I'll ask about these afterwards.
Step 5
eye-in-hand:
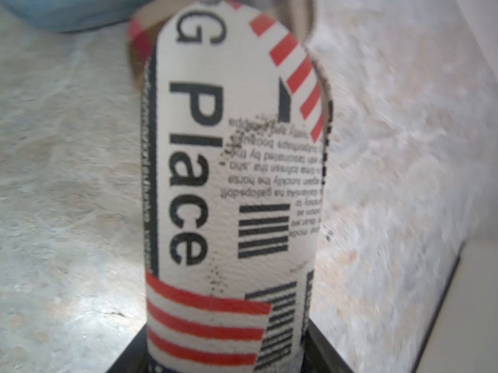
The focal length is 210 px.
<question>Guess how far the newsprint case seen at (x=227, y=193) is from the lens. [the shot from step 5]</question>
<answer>5.3 cm.</answer>
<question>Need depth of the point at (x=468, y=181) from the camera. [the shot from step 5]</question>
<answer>36.0 cm.</answer>
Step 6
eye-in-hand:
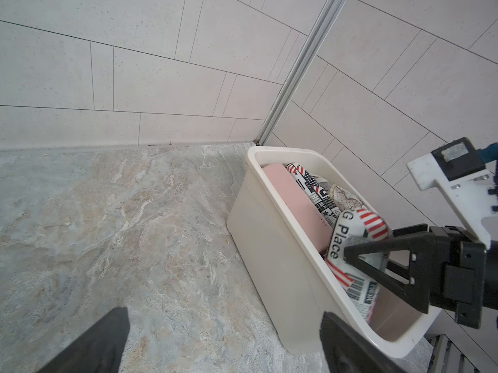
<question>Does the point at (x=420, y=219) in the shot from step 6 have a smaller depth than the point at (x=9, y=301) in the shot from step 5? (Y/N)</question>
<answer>N.</answer>
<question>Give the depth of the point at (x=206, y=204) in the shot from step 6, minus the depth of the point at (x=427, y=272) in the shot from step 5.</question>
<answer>15.2 cm.</answer>
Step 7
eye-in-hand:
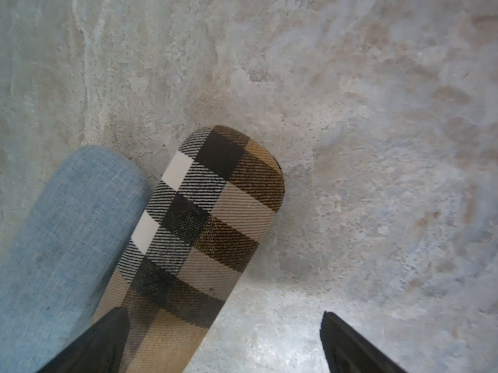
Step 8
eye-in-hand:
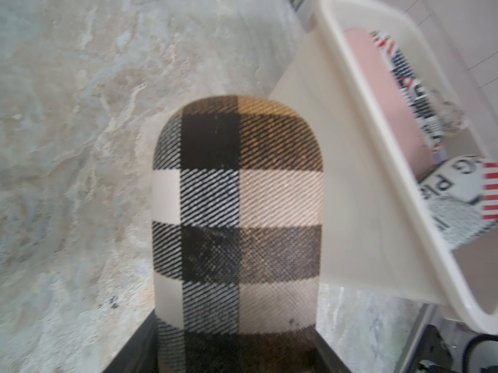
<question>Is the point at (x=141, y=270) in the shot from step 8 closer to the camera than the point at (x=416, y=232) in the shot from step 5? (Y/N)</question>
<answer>Y.</answer>
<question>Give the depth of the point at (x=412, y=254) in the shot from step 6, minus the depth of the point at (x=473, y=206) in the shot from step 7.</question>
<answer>10.1 cm.</answer>
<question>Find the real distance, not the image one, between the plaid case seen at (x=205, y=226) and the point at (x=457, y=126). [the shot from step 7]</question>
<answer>14.0 cm.</answer>
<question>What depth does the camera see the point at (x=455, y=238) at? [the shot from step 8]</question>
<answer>19.5 cm.</answer>
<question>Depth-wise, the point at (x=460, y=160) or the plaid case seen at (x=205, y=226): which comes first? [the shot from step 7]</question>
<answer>The plaid case seen at (x=205, y=226).</answer>
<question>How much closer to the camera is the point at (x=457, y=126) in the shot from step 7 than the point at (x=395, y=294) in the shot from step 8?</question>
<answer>10.1 cm.</answer>
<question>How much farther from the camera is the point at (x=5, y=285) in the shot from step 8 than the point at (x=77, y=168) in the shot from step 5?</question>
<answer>2.7 cm.</answer>
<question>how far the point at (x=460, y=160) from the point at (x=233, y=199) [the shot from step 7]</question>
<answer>12.2 cm.</answer>
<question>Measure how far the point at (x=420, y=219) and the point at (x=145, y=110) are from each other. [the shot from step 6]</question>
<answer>70.3 cm.</answer>
